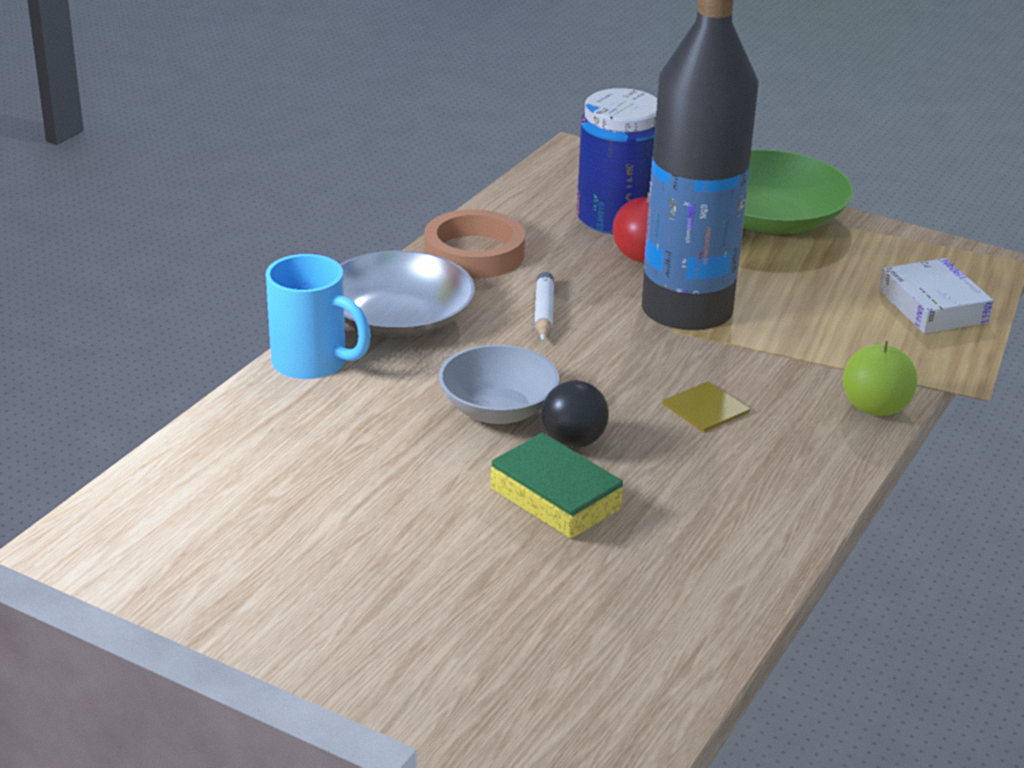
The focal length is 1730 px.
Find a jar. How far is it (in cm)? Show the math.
Location: (614, 154)
Endpoints: (609, 233), (620, 88)
Apparent size = sqrt((620 - 609)**2 + (233 - 88)**2) = 145 px
Real size ~ 14.7 cm
Depth = focal length * real size / apparent size = 1730 * 14.7 / 145 = 175.4 cm
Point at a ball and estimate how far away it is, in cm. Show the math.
Location: (575, 414)
Endpoints: (541, 414), (608, 414)
Apparent size = 608 - 541 = 67 px
Real size ~ 5.5 cm
Depth = focal length * real size / apparent size = 1730 * 5.5 / 67 = 142.0 cm
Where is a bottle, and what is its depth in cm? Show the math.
Location: (699, 174)
Endpoints: (652, 160), (748, 168)
Apparent size = sqrt((748 - 652)**2 + (168 - 160)**2) = 96 px
Real size ~ 8.5 cm
Depth = focal length * real size / apparent size = 1730 * 8.5 / 96 = 153.2 cm
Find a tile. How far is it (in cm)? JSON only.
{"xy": [706, 406], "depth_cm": 150.7}
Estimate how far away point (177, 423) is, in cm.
147.1
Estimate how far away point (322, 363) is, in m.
1.530
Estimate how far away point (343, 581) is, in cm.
130.2
